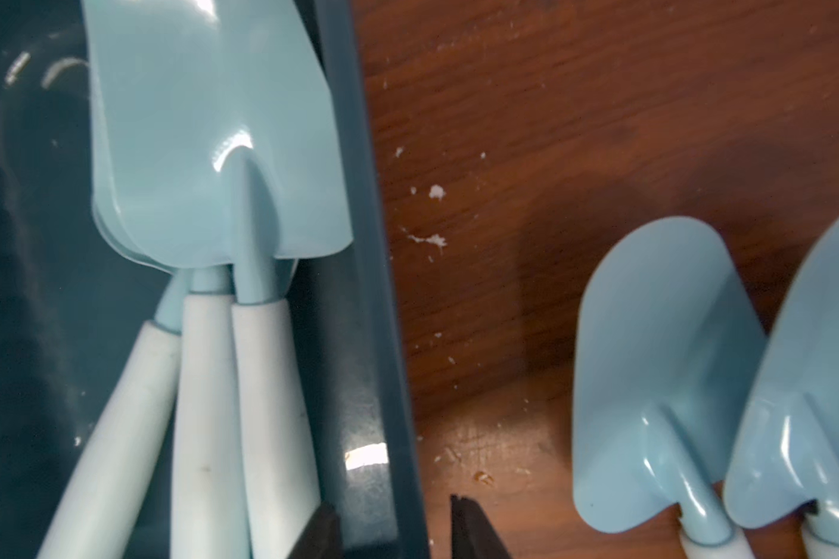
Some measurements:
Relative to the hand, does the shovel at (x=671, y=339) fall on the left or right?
right
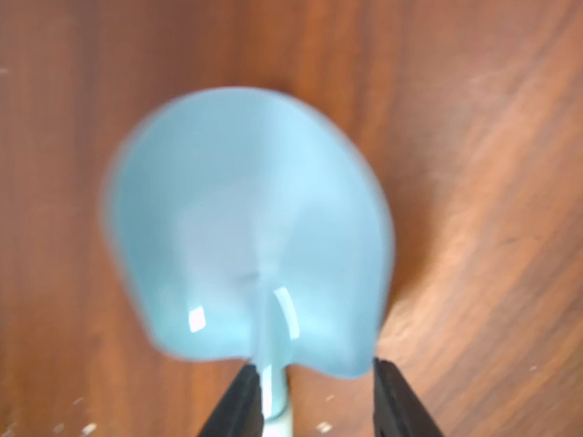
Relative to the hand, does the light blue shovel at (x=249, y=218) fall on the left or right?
left
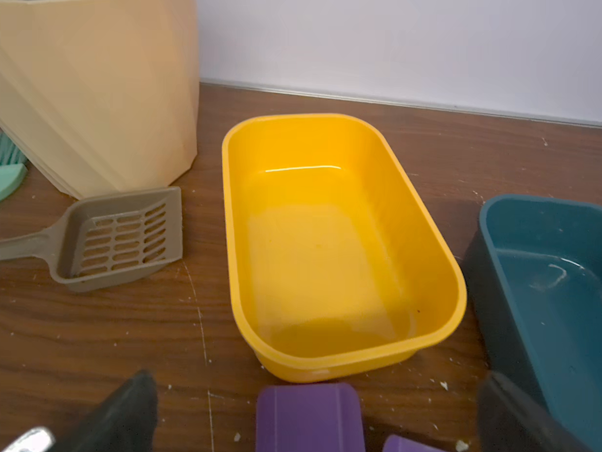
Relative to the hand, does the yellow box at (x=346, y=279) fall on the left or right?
right
